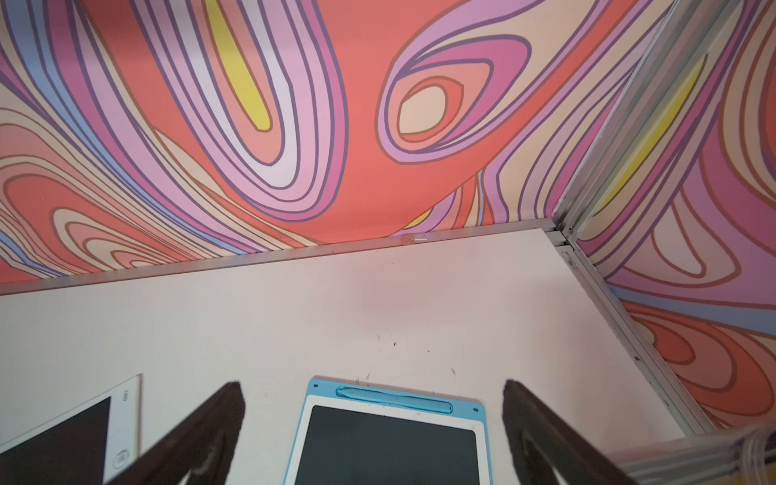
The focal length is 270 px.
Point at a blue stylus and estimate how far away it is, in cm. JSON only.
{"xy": [395, 398], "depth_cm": 29.5}
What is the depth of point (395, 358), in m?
0.322
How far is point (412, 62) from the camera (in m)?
0.288
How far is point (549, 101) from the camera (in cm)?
33.1
